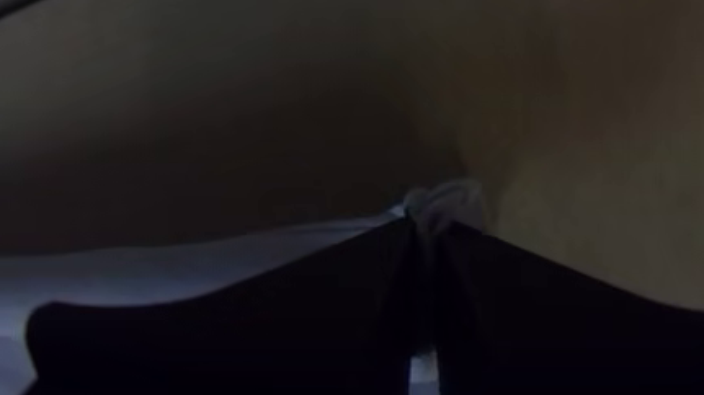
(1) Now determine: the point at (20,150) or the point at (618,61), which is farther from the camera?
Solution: The point at (20,150), it's more distant.
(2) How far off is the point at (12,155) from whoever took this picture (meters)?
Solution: The point at (12,155) sits about 0.219 m away.
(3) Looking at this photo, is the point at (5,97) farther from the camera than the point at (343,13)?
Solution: Yes
